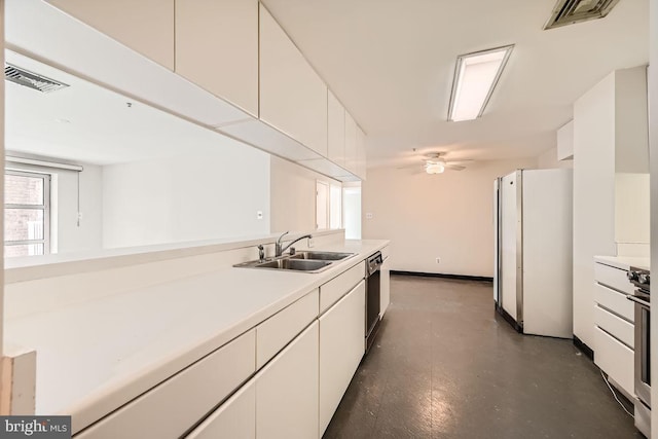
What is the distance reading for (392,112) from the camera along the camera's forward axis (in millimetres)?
3072

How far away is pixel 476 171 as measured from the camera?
5.56m

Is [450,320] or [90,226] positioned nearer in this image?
[450,320]

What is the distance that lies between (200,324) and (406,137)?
12.5 ft

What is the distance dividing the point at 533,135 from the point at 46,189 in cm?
806

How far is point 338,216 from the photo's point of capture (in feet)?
18.6

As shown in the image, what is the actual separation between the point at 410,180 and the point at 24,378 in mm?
6160

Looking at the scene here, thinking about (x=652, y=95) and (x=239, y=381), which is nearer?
(x=239, y=381)

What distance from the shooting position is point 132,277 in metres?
1.16

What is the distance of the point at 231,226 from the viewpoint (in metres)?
4.04

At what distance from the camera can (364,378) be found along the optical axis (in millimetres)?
2115

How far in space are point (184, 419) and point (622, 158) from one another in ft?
10.4

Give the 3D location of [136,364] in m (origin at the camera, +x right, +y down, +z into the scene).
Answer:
(-0.40, 0.30, 0.57)

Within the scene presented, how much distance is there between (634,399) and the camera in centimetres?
163

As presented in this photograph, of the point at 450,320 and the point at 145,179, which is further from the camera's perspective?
the point at 145,179

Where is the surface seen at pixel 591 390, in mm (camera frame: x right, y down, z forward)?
(1896, 1232, 1995)

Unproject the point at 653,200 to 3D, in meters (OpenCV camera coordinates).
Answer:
(1.19, -0.07, 1.01)

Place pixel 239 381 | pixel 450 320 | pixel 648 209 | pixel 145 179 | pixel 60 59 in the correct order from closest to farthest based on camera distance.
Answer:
pixel 239 381, pixel 60 59, pixel 648 209, pixel 450 320, pixel 145 179

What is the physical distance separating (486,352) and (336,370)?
1.71 m

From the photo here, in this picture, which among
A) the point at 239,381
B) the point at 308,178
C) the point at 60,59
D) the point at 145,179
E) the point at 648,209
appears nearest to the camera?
the point at 239,381

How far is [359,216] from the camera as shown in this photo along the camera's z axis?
8.80 metres

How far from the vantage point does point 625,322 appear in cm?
179

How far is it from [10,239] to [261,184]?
4667 millimetres
